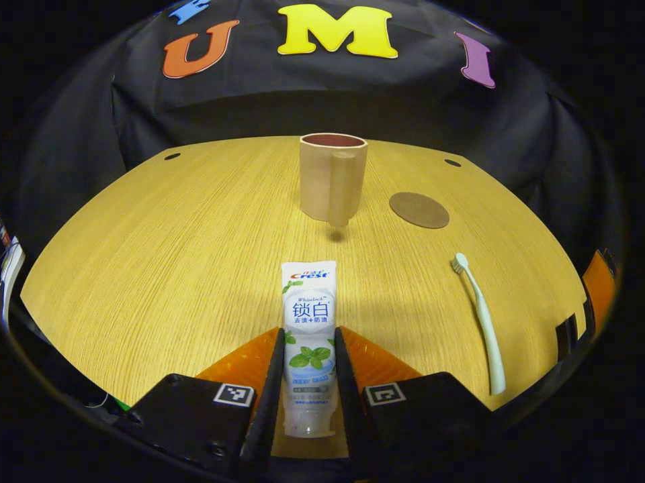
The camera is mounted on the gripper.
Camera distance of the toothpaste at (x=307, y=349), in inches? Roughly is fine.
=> Approximately 5 in.
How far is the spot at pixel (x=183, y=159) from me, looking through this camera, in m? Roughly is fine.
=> Approximately 0.42 m.
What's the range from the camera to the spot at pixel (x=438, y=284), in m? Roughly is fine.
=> Approximately 0.18 m.
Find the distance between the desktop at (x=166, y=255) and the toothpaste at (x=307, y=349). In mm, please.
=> Approximately 189 mm.
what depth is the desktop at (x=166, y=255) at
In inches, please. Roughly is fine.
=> Approximately 8 in.
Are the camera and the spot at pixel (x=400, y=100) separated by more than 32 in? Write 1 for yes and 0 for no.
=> 0
